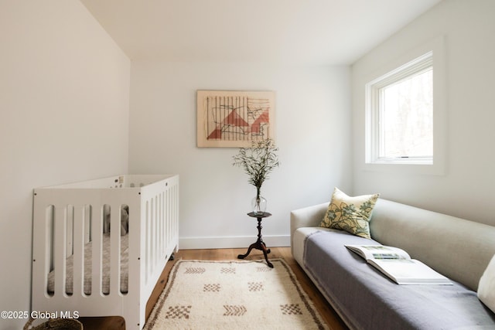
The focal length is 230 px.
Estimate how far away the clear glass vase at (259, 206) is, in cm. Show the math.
Edges: (259, 195), (259, 214)
Real size ≈ 20.8 cm
Size in pixels = 214 - 195 = 19 px
Depth = focal length * real size / size in pixels = 230 * 20.8 / 19 = 251.8 cm
